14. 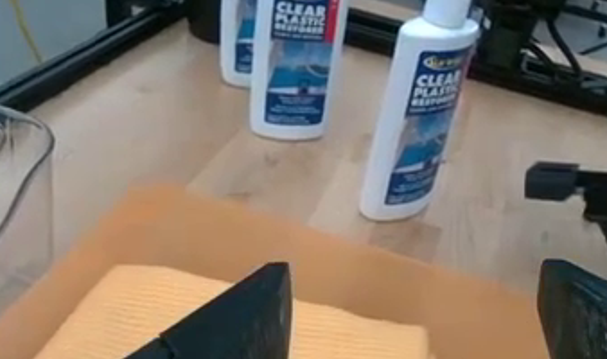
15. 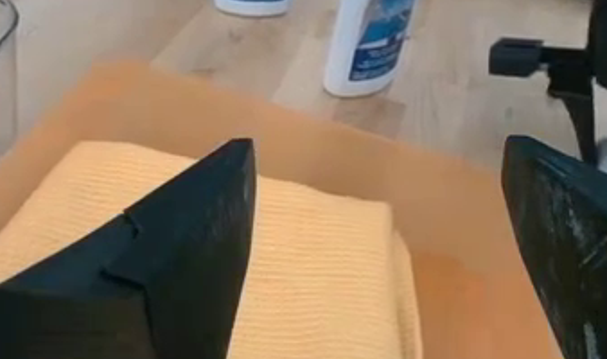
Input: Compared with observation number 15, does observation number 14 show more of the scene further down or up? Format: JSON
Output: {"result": "up"}
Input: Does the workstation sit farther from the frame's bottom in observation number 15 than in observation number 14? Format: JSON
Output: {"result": "yes"}
